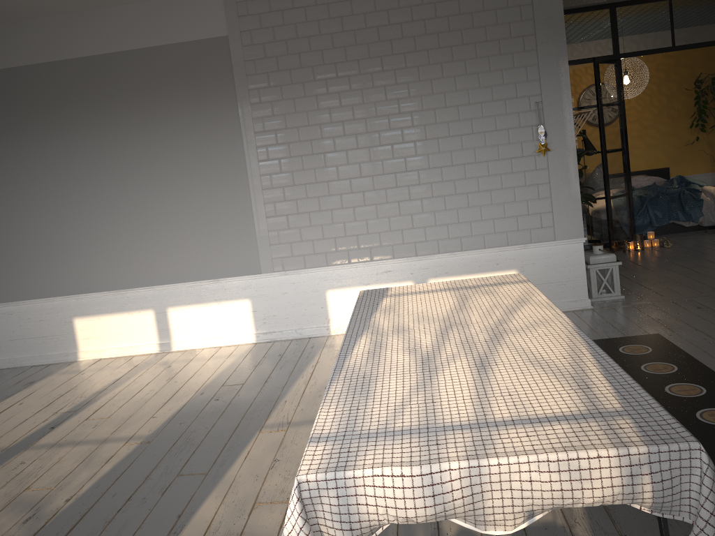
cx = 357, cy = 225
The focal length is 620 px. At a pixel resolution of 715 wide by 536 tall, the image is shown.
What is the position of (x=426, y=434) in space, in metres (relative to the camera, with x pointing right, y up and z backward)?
(0.15, -0.47, -1.39)

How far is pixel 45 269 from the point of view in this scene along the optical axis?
550 centimetres

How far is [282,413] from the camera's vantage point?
370 centimetres

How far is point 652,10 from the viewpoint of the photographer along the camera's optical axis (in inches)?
295

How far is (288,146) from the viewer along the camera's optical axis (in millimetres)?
5192

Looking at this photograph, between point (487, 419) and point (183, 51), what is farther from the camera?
point (183, 51)

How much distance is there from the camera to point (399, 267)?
525 centimetres

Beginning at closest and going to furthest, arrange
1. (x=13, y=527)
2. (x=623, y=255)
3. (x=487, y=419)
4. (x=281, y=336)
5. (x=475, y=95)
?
(x=487, y=419) → (x=13, y=527) → (x=475, y=95) → (x=281, y=336) → (x=623, y=255)

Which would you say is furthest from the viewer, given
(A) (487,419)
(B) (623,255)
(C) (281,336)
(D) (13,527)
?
(B) (623,255)

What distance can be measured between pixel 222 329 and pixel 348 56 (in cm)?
258

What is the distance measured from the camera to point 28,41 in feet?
17.4

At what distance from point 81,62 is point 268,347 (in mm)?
2909

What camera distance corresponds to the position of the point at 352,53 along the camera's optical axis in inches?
200

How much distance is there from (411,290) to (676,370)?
1156mm

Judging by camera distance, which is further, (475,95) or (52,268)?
(52,268)

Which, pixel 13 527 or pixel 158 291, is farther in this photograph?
pixel 158 291

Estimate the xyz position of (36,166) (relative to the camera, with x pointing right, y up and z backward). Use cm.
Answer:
(-281, 52, -541)

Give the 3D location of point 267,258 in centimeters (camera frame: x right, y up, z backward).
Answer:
(-77, -28, -530)

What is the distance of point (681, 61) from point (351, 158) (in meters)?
7.52

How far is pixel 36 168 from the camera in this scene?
5410 millimetres

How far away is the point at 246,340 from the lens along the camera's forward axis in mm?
5404

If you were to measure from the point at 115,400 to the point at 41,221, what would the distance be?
203 cm

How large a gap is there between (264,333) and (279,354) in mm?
484
